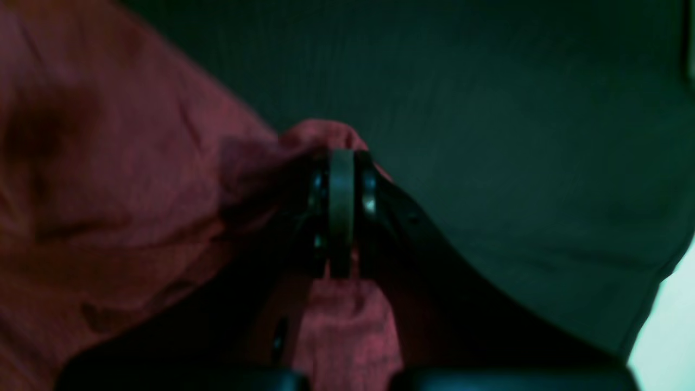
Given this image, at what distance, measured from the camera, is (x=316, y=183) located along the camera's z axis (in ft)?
0.302

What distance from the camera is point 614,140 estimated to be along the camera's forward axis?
16.6 cm

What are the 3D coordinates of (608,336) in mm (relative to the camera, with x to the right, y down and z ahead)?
(189, 102, 213)

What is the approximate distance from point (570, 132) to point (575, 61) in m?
0.035

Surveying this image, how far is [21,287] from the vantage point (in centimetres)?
10.8

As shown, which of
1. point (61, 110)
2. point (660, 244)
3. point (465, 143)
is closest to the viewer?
point (61, 110)

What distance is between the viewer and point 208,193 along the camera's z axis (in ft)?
0.373

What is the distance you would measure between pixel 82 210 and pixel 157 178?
0.092ft

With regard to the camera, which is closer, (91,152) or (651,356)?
(91,152)

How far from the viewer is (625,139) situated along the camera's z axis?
0.168 metres

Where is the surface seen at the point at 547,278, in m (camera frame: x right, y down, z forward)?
(0.121, 0.050, 0.180)

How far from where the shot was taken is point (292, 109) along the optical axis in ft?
0.390

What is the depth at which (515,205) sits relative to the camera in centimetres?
16.0

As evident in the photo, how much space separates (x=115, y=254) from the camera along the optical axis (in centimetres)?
11.3

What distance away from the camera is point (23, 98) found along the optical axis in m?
0.095

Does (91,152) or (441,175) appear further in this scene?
(441,175)

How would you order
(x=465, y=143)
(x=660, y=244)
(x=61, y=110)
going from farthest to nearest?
(x=660, y=244), (x=465, y=143), (x=61, y=110)

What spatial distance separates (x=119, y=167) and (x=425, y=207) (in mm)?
127

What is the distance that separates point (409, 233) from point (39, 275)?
0.137m

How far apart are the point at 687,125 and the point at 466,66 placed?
0.164m

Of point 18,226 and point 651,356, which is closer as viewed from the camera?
point 18,226

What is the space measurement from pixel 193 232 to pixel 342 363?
3.62 inches

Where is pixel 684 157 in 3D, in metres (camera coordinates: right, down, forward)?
(0.214, -0.025, 0.186)
